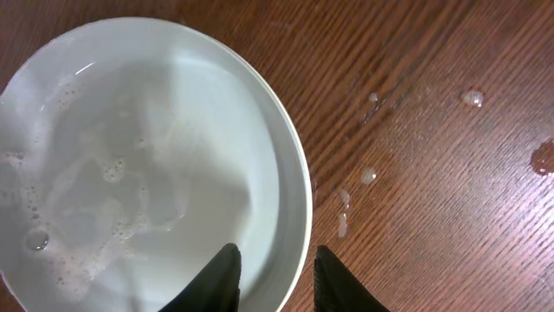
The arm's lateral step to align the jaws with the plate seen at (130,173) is 8.3 centimetres to the left.
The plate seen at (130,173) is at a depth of 16.1 centimetres.
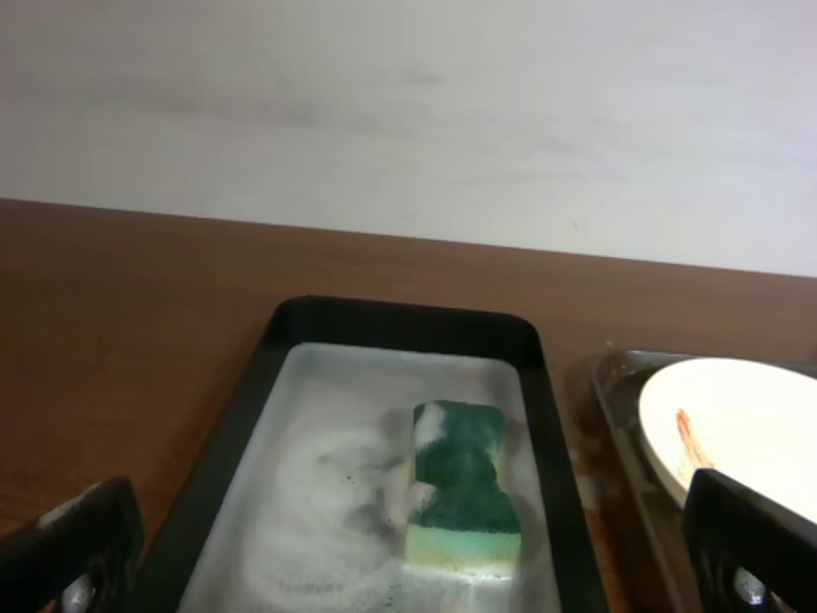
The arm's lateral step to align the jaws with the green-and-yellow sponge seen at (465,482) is 2.5 centimetres to the right.
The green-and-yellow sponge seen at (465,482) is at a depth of 27.7 centimetres.
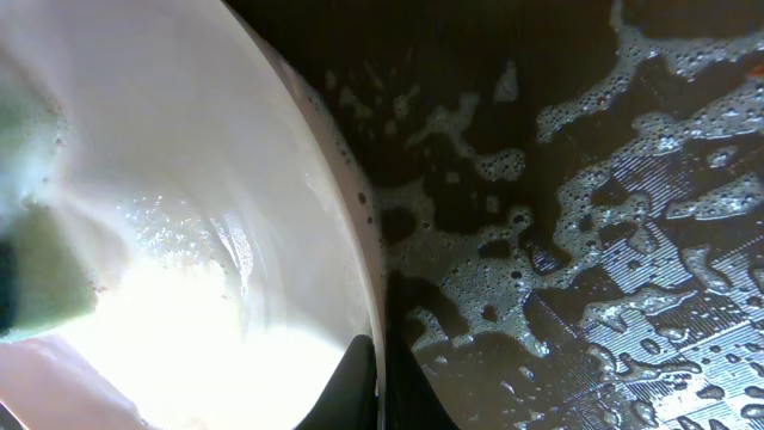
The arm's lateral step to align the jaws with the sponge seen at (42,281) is 11.8 centimetres to the left.
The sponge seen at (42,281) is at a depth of 13.5 centimetres.
